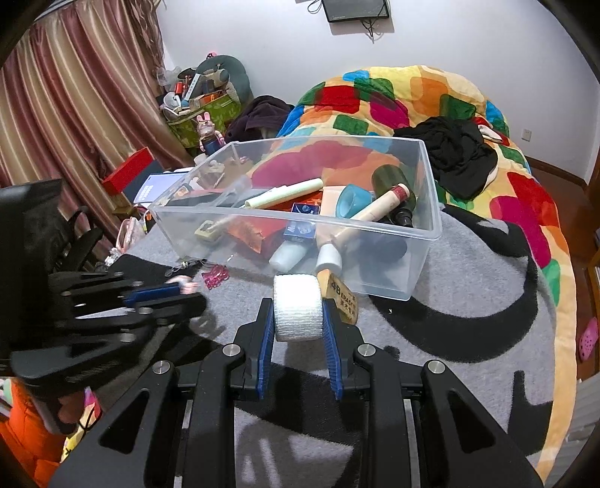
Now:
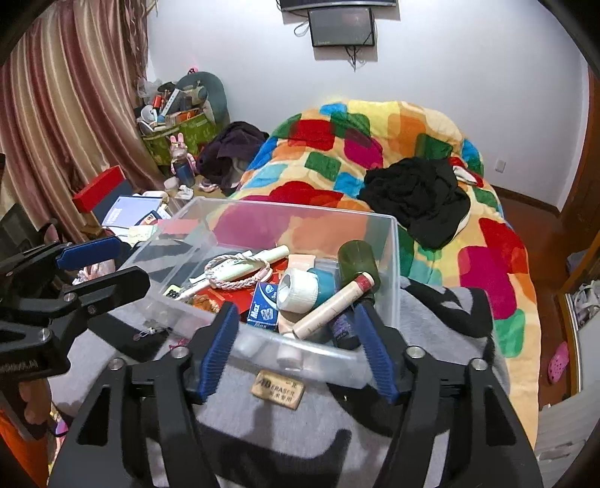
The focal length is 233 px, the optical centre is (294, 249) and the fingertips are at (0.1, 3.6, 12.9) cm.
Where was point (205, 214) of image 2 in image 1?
[239, 157]
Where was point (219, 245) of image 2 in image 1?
[253, 188]
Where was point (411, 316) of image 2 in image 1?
[449, 233]
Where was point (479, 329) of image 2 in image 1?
[518, 249]
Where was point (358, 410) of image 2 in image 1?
[405, 325]
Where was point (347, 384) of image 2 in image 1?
[391, 295]
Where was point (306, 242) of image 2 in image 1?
[339, 177]
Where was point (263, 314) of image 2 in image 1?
[300, 229]
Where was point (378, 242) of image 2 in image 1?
[410, 168]
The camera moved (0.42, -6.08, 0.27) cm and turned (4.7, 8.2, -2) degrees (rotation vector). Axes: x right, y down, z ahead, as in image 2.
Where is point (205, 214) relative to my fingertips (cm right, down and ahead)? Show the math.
Match in image 1: (239, 157)
Lens distortion: too large to triangulate
Estimated depth ≈ 30.0 cm
Right of the camera ≈ -12.2 cm
Down from the camera ≈ -4.8 cm
Offset = (right, down, depth) - fingertips = (-12.2, -4.8, 30.0) - (0.1, 3.6, 12.9) = (-12.3, -8.4, 17.1) cm
Between the fingers? no
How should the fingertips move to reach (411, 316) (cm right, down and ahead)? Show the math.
Match in image 1: (449, 233)
Lens distortion: too large to triangulate
Estimated depth ≈ 20.3 cm
Right of the camera ≈ 11.6 cm
Down from the camera ≈ 6.7 cm
Offset = (right, down, depth) - fingertips = (11.6, 6.7, 20.3) - (0.1, 3.6, 12.9) = (11.5, 3.1, 7.4) cm
Between the fingers? no
